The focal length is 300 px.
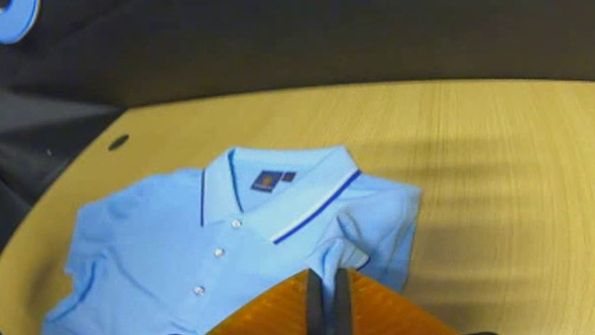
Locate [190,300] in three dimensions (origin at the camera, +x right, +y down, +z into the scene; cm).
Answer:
(-9.7, 13.2, 22.6)

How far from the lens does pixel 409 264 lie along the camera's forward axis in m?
0.193

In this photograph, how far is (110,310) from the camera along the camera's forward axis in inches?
9.29

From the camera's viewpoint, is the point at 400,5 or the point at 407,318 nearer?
the point at 407,318

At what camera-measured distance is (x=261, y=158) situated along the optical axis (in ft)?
1.042

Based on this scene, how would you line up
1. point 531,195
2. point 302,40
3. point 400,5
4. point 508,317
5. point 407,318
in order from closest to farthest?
1. point 407,318
2. point 508,317
3. point 531,195
4. point 400,5
5. point 302,40

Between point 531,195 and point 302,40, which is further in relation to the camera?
point 302,40

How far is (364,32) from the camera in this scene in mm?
290

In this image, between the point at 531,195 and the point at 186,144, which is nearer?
the point at 531,195

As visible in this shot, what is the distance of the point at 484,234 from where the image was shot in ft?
0.606

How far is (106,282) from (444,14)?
49.9 cm

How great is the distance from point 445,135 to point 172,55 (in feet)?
1.262

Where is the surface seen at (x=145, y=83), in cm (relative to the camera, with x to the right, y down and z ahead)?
(-28.1, -17.0, 47.1)

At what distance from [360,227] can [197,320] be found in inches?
6.42

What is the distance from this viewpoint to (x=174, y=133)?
0.446m

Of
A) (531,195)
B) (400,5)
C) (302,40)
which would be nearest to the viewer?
(531,195)

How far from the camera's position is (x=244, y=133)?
0.380 metres

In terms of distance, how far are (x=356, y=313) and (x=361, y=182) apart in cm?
16.5

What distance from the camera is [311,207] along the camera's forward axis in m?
0.246

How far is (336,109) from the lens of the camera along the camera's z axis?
13.90 inches

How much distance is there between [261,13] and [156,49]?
189 millimetres

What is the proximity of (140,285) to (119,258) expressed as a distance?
62mm

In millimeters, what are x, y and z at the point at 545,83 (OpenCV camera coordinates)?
(312, -122, 262)
